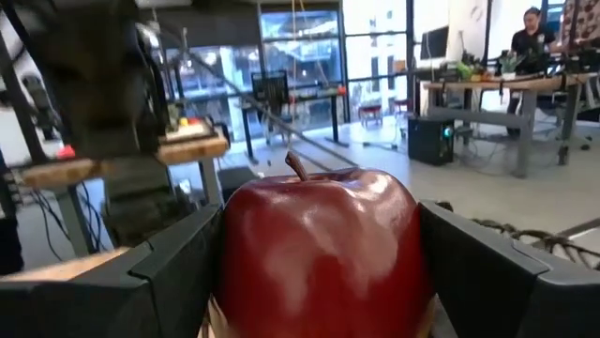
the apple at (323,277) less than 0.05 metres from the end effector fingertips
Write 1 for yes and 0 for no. 1
